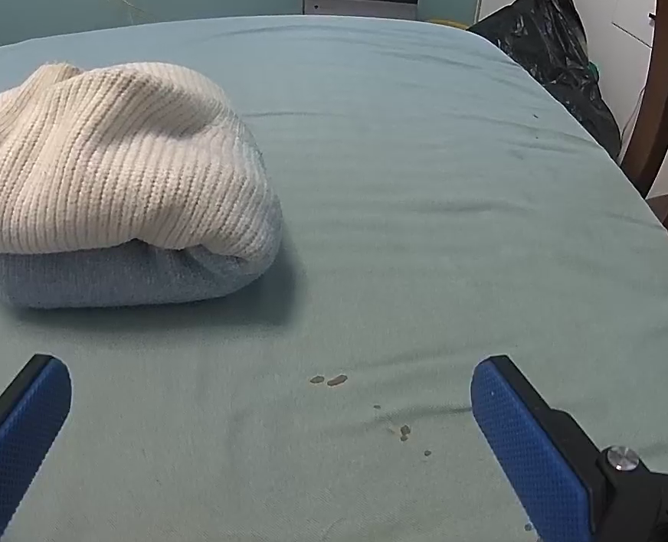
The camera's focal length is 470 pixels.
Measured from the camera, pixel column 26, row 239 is 8.0 in away.
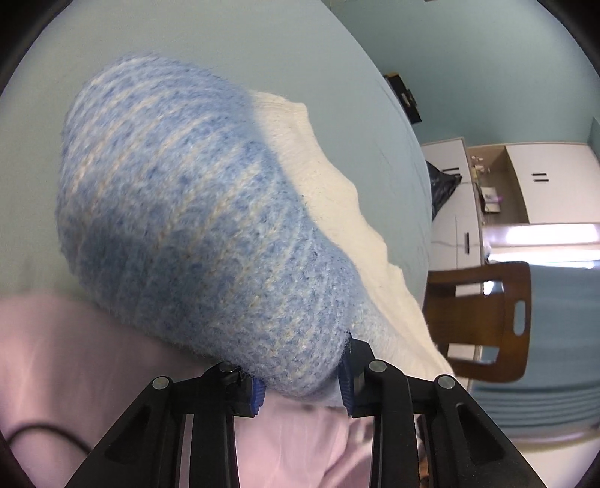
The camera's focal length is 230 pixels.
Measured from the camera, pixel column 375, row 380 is 2.7 in away.
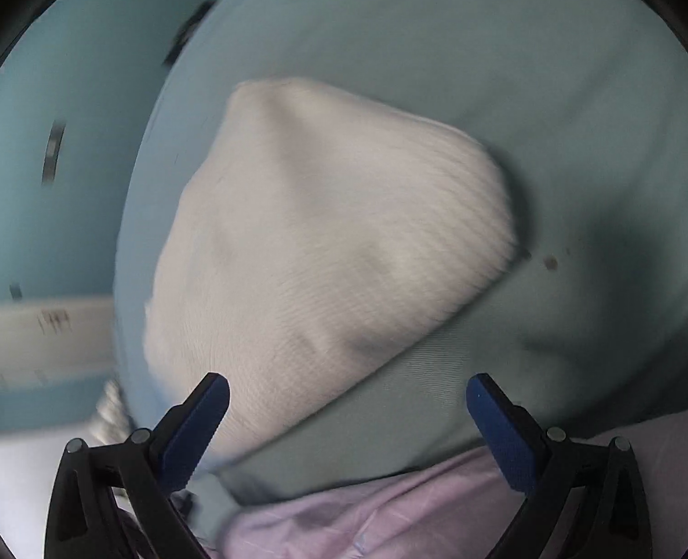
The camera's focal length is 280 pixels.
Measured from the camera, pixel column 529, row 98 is 4.3 in away.
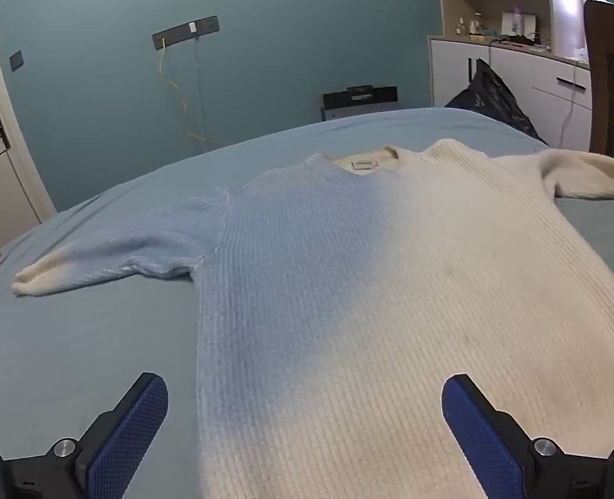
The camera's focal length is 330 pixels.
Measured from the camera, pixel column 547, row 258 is 13.3 in away.
